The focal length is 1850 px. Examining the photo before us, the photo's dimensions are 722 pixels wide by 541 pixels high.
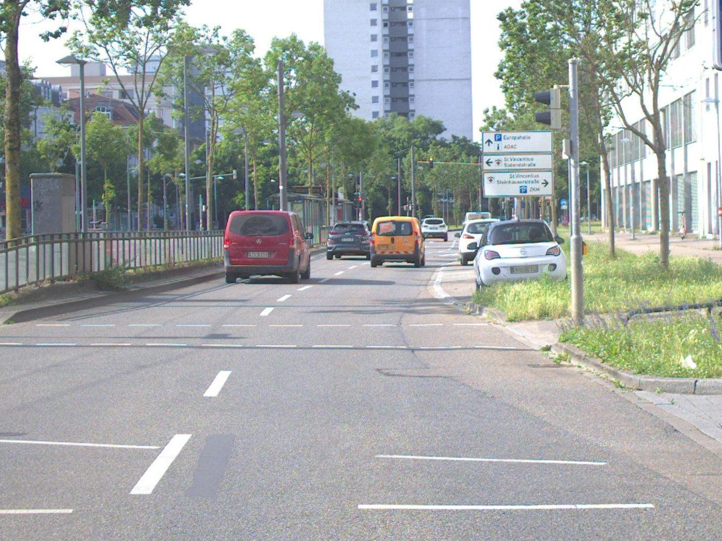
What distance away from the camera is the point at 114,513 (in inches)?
386

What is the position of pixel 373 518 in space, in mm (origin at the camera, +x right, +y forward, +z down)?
(63, 9571, 1274)

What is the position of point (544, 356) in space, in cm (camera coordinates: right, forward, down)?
(215, 2159, 101)

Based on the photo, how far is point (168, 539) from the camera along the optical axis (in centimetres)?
901

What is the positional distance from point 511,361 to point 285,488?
10359mm

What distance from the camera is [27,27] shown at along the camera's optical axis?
32219 millimetres

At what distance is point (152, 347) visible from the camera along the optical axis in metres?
22.8

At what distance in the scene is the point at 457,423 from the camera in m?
14.5

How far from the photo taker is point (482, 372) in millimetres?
19543

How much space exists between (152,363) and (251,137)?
178 feet

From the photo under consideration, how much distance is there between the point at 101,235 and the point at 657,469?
26.9 metres

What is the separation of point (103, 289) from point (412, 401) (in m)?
20.9

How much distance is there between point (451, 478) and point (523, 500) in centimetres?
109

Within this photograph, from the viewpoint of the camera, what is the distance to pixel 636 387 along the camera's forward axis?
1743cm

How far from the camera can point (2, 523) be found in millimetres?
9494

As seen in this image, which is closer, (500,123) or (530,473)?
(530,473)

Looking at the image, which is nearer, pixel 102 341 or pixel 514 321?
pixel 102 341

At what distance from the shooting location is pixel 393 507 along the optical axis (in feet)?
32.7

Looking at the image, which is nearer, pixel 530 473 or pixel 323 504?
pixel 323 504

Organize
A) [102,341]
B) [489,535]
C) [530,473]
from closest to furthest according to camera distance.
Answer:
[489,535] < [530,473] < [102,341]

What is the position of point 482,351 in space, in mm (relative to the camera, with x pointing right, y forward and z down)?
(1468, 22288, 970)

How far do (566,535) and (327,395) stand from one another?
7842 millimetres

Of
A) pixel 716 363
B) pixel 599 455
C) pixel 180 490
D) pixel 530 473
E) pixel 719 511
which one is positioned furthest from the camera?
pixel 716 363
